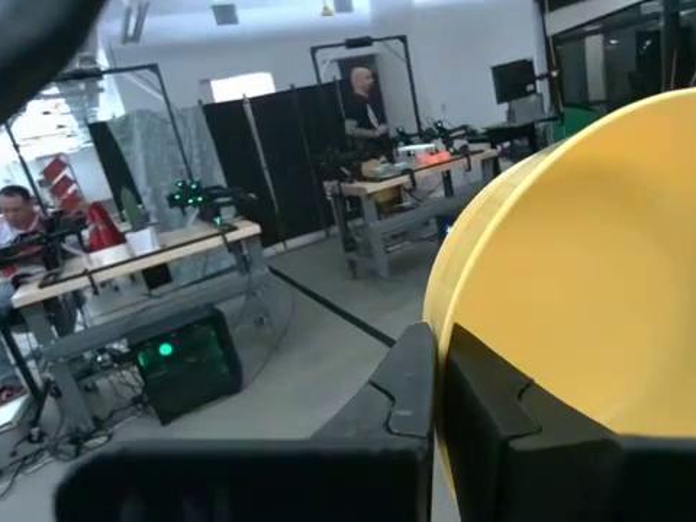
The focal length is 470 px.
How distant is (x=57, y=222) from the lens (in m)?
3.028

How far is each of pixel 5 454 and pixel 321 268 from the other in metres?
2.651

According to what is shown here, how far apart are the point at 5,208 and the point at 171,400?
1551 mm

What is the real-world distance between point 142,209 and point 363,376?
1.531m

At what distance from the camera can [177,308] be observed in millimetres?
2803

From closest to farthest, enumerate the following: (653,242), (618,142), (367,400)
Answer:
(367,400)
(618,142)
(653,242)

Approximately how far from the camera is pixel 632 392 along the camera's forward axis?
0.147m

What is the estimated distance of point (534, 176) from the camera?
0.092 meters

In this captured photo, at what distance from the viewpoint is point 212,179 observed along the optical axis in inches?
199.69

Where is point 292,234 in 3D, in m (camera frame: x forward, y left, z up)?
(5.442, 0.615, 0.303)

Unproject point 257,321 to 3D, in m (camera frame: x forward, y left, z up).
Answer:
(3.395, 0.628, -0.426)

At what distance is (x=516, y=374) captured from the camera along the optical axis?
7.5 cm

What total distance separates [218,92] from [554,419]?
5517 millimetres

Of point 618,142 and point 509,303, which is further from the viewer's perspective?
point 509,303

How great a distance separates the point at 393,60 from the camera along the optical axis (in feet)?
15.616

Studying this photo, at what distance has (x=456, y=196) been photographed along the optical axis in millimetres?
3759

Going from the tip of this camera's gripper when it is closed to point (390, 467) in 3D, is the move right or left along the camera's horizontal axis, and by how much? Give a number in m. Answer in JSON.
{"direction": "left", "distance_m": 0.018}

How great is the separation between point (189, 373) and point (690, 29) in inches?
196.40

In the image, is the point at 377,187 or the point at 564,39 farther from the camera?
the point at 564,39

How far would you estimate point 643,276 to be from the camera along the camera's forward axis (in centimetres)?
14.2

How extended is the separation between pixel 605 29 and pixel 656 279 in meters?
5.569

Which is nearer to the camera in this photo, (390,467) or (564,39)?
(390,467)

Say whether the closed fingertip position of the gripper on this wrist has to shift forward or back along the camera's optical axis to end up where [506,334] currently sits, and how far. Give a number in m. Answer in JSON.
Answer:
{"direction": "forward", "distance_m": 0.034}

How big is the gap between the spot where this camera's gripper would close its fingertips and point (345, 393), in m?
2.452

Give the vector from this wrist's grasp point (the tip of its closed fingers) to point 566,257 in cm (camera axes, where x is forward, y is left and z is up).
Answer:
(3.2, -4.7, 2.1)

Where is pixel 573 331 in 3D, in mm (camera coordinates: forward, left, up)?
(147, -74, -23)

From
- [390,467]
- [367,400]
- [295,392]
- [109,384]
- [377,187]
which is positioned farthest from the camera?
[377,187]
